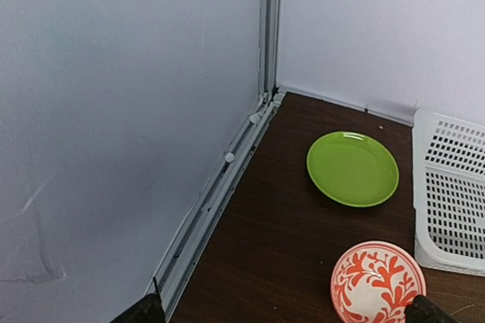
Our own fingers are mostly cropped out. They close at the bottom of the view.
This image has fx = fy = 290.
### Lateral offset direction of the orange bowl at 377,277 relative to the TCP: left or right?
Pretty sure it's right.

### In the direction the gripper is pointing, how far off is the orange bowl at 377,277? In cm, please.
About 18.5 centimeters along the axis.

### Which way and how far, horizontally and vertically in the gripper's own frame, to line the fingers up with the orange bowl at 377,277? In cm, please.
Move 11.6 centimeters to the right and 17.9 centimeters down.

